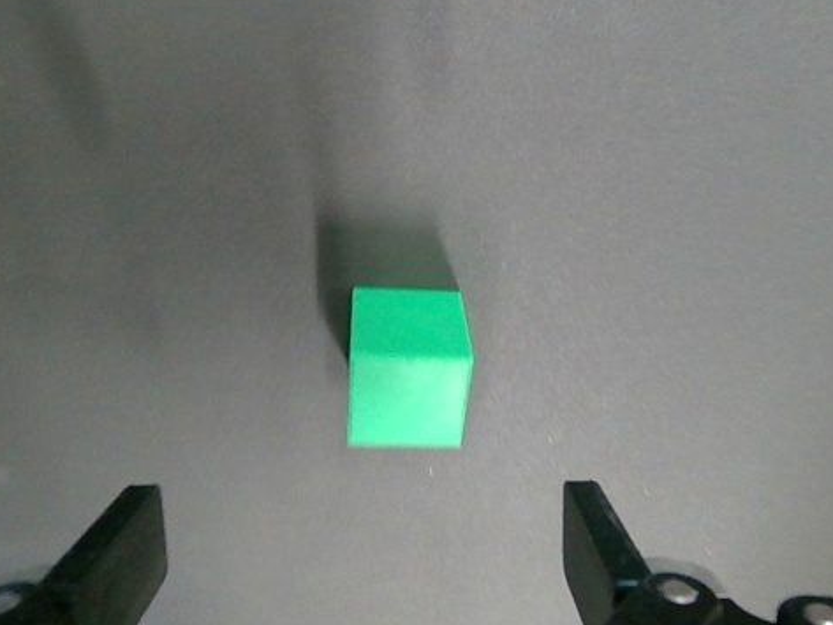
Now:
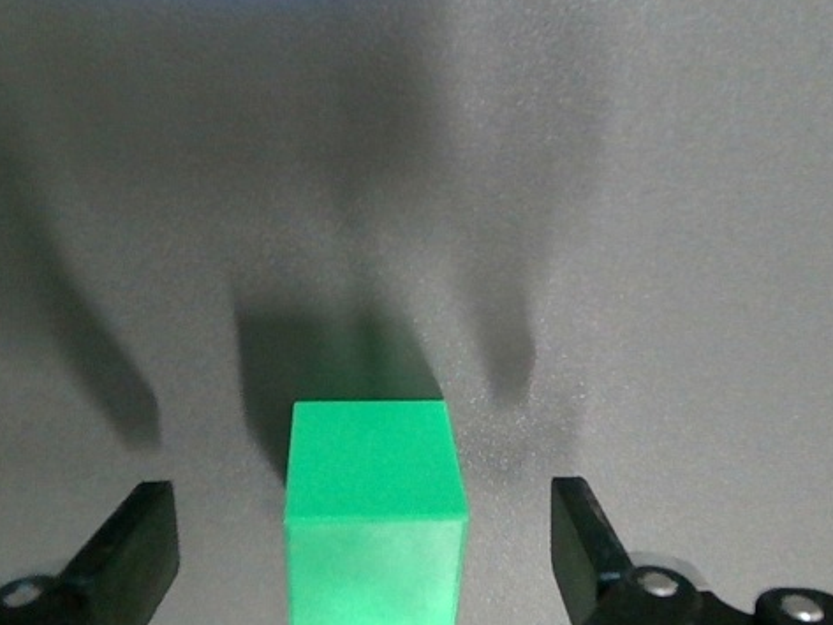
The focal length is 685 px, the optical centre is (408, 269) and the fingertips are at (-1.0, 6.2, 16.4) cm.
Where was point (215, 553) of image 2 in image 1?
[288, 402]
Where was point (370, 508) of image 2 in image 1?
[406, 351]
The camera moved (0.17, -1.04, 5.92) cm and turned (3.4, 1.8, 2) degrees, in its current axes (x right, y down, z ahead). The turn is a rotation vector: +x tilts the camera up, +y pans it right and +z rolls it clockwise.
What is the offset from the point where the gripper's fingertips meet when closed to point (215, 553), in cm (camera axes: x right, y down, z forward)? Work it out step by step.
Same point in image 1: (288, 402)
Lens distortion: small
Corrected for the turn = (288, 402) rotated by (-3.4, -1.8, -2) degrees = (269, 450)
Disparity in y = 450 - 553 = -103 px
Pixels from centre = 450 - 269 = 181 px
Depth = (focal length * move down - pixels from centre * move ahead) / disparity = (685 * (-1.04) - 181 * 5.92) / (-103) = (-712.4 - 1071.52) / (-103) = -1783.92 / (-103) = 17.3 cm
Right of the camera = (x - centre x) * depth / focal length = (215 - 408) * 17.3 / 685 = -4.9 cm
Down from the camera = (y - centre y) * depth / focal length = (553 - 269) * 17.3 / 685 = 7.2 cm
From the fingertips = (right, down, depth) - fingertips = (-4.9, 7.2, 17.3) - (-1.0, 6.2, 16.4) = (-3.9, 1.0, 0.9) cm
If I closed now, would that point be between the fingertips? maybe
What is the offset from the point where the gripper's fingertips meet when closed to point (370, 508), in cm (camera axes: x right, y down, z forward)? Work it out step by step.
Same point in image 1: (406, 351)
Lens distortion: small
Corrected for the turn = (406, 351) rotated by (-3.4, -1.8, -2) degrees = (388, 393)
Disparity in y = 393 - 508 = -115 px
Pixels from centre = 393 - 269 = 124 px
Depth = (focal length * move down - pixels from centre * move ahead) / disparity = (685 * (-1.04) - 124 * 5.92) / (-115) = (-712.4 - 734.08) / (-115) = -1446.48 / (-115) = 12.6 cm
Right of the camera = (x - centre x) * depth / focal length = (370 - 408) * 12.6 / 685 = -0.7 cm
Down from the camera = (y - centre y) * depth / focal length = (508 - 269) * 12.6 / 685 = 4.4 cm
From the fingertips = (right, down, depth) - fingertips = (-0.7, 4.4, 12.6) - (-1.0, 6.2, 16.4) = (0.3, -1.8, -3.8) cm
If I closed now, would that point be between the fingertips? no
